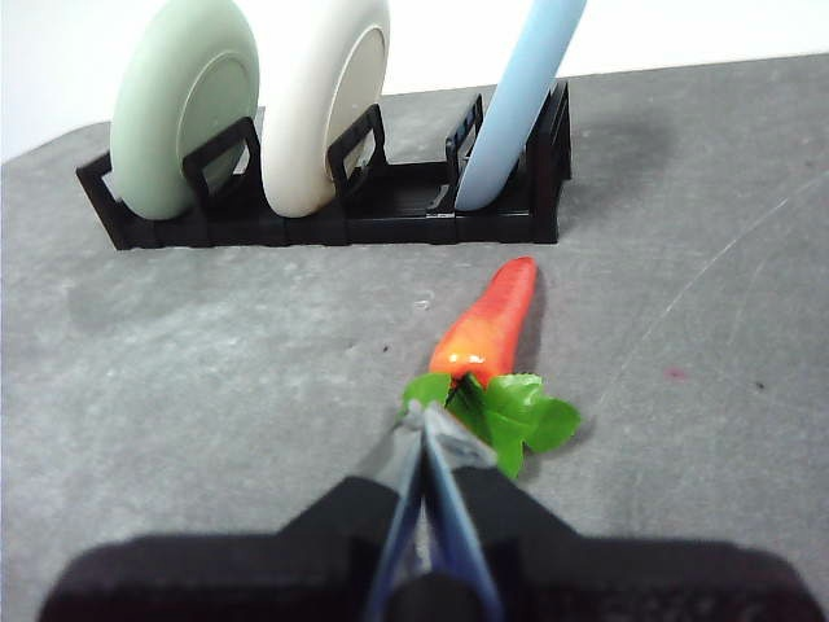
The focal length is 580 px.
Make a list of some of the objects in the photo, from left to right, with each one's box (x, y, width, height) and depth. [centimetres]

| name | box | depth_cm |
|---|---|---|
| black dish rack | [76, 80, 495, 170] | 51.8 |
| white plate | [110, 0, 149, 220] | 43.7 |
| white plate | [262, 0, 128, 218] | 38.3 |
| orange toy carrot | [429, 257, 107, 130] | 28.6 |
| light blue plate | [455, 0, 130, 211] | 34.3 |

